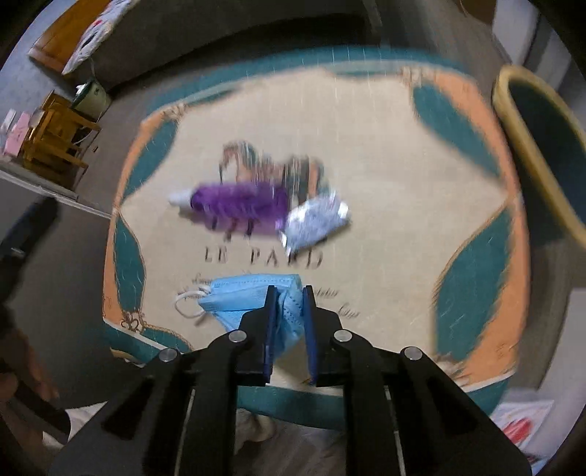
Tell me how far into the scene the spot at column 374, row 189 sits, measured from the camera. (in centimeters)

It's roughly 17.4 cm from the lens.

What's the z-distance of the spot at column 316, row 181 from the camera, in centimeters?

It's 19.1 cm away.

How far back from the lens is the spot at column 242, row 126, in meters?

That's 0.226 m.

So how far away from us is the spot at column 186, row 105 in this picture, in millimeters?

About 257 mm from the camera.

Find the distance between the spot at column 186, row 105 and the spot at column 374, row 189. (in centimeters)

It's about 27.7 cm.

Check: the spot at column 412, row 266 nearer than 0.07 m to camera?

no

